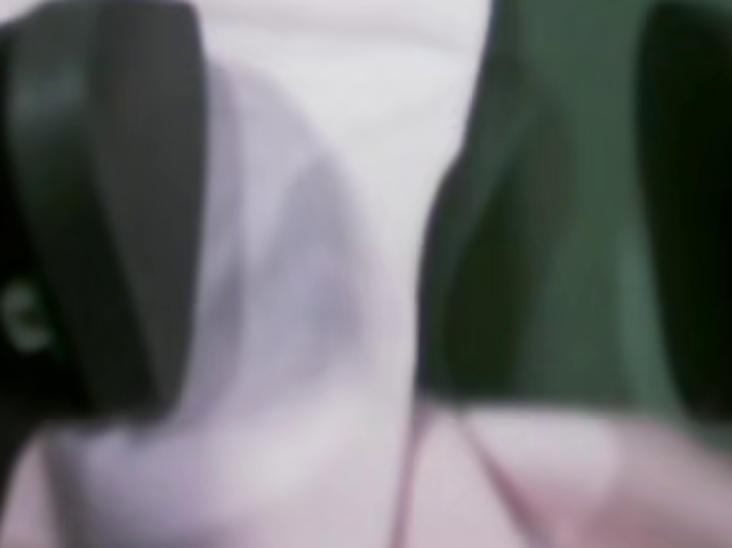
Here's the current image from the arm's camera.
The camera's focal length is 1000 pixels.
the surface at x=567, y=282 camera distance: 13 centimetres
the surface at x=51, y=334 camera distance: 9 centimetres
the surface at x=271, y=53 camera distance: 11 centimetres
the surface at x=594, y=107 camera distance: 12 centimetres
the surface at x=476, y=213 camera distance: 12 centimetres
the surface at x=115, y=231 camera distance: 8 centimetres
